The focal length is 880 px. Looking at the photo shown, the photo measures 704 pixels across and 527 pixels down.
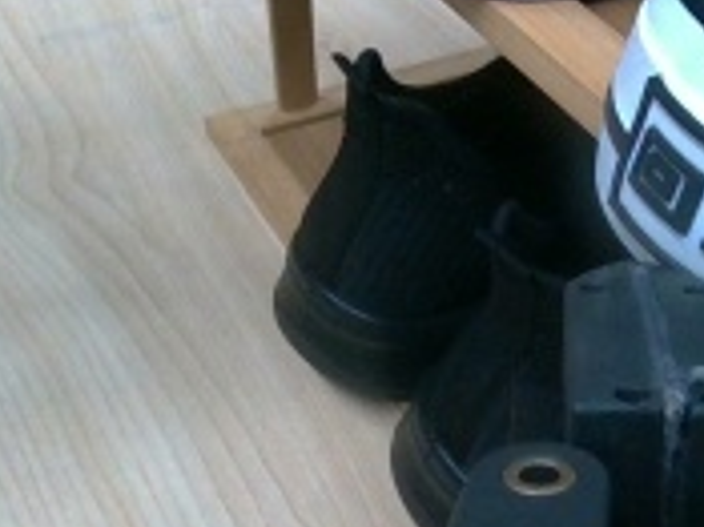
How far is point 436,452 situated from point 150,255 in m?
0.19

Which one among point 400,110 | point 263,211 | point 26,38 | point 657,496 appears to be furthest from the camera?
point 26,38

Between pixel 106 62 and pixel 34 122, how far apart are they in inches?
2.34

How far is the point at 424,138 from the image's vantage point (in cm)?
27.7

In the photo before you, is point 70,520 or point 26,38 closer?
point 70,520

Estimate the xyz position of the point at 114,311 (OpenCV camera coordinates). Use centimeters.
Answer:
(-9.3, 2.0, 38.5)

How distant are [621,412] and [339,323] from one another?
242 millimetres

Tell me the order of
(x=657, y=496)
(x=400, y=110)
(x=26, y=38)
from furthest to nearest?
(x=26, y=38) > (x=400, y=110) > (x=657, y=496)

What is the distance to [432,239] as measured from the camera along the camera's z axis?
0.30 m

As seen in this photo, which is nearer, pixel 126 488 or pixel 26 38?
pixel 126 488

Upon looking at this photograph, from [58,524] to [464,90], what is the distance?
20.5cm

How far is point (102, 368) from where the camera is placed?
36.4cm

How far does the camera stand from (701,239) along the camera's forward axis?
0.371 feet

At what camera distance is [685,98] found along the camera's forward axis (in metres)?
0.12

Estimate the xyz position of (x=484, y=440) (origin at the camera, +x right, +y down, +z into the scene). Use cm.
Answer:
(3.9, 5.2, 25.4)

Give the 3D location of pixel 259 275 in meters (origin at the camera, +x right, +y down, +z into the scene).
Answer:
(-0.037, 0.006, 0.399)

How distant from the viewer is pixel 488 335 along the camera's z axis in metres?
0.25

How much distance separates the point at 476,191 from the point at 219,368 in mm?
136

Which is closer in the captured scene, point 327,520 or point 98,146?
point 327,520

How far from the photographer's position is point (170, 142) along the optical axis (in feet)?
1.51

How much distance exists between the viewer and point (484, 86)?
32.3 centimetres

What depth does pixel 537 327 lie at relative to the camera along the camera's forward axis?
0.23 m

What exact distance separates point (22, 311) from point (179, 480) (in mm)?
106
